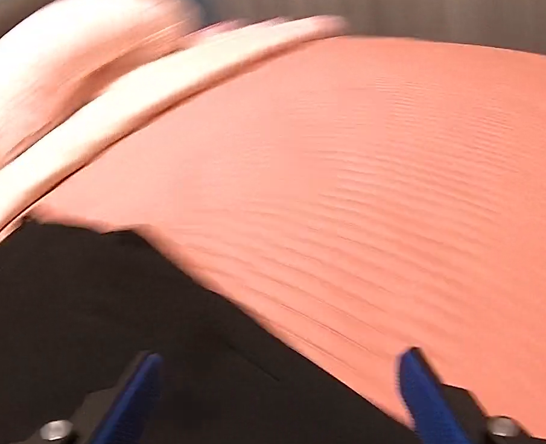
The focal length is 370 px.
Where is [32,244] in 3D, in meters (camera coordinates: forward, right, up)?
(0.404, -0.307, -0.022)

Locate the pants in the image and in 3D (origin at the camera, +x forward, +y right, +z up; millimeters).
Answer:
(157, 343), at (257, -86, -89)

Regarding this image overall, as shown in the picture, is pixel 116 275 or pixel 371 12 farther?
pixel 371 12

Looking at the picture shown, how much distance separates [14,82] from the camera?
68.8 centimetres

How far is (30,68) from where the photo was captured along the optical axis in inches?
27.98

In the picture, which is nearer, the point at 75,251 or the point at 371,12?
the point at 75,251

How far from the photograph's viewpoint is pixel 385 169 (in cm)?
39.4

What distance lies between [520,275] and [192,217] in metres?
0.323

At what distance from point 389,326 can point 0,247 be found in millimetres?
500

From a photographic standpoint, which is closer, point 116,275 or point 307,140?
point 116,275

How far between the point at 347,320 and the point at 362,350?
30mm

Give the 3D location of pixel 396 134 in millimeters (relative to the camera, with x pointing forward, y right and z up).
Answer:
(449, 157, 114)

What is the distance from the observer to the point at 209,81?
783mm

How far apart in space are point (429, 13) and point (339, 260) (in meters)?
1.336

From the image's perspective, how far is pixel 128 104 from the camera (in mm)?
698

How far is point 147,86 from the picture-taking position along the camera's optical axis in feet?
2.418

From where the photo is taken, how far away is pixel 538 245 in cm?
26.6

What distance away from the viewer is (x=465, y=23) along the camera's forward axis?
3.666 ft
